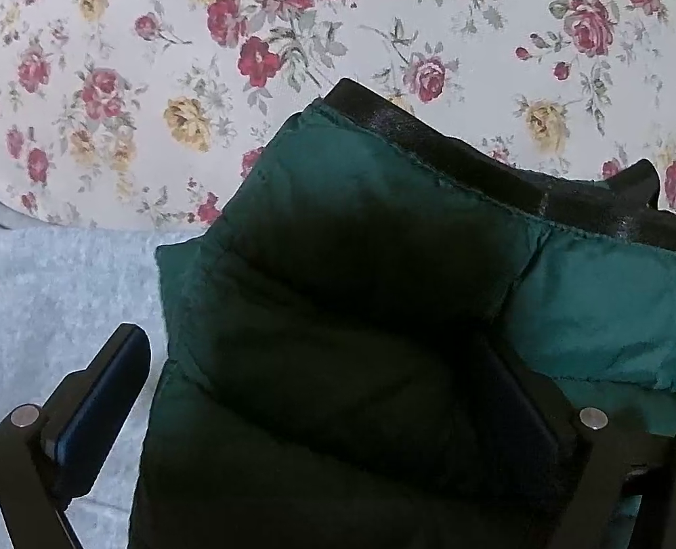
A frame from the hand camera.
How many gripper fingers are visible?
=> two
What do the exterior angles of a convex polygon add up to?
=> Taking one at each vertex, they always add up to 360 degrees.
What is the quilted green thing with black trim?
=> a padded garment, like a puffer jacket
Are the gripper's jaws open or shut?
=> open
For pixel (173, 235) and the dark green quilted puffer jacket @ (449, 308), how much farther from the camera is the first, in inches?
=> 2.5 inches
